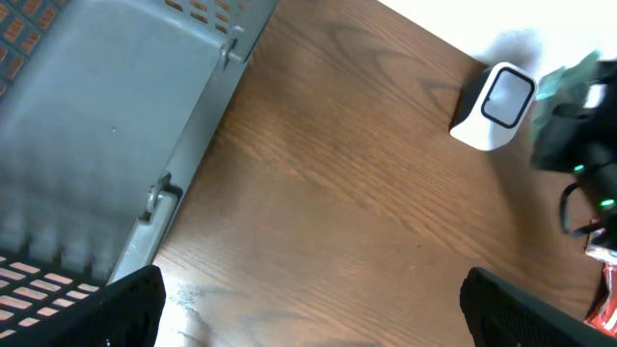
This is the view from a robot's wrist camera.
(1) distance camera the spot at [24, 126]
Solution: It's roughly 41.3cm from the lens.
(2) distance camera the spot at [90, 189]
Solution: It's roughly 42.2cm from the lens.
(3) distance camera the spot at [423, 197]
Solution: It's roughly 53.8cm from the lens.
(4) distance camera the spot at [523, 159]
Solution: It's roughly 59.7cm from the lens.
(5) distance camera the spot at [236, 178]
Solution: It's roughly 47.1cm from the lens.
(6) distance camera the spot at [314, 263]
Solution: It's roughly 48.1cm from the lens.
